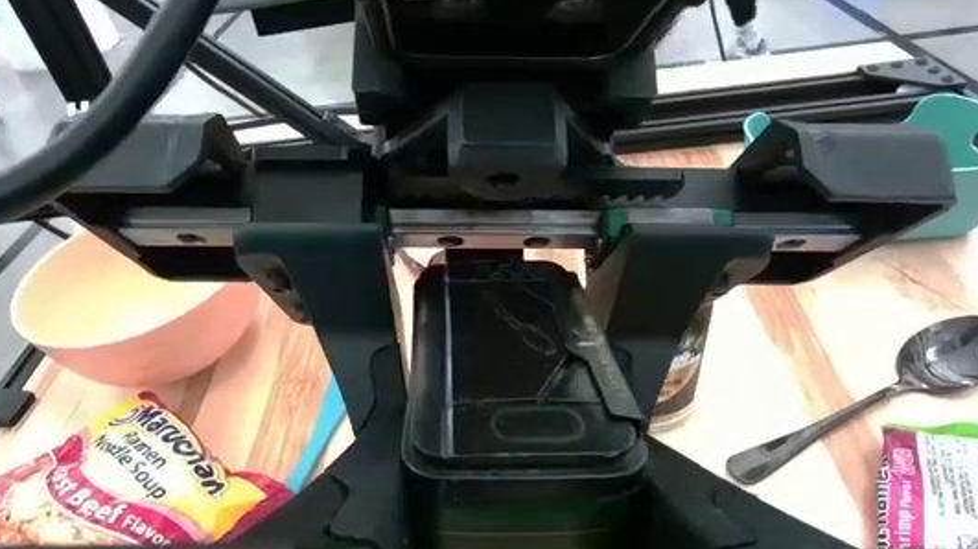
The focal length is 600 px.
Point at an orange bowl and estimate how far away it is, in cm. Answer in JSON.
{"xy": [164, 334], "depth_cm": 33.0}
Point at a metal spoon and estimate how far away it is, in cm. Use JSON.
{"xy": [951, 358], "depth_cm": 30.6}
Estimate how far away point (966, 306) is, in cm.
35.6
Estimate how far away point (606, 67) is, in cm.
11.4
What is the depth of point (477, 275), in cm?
10.8
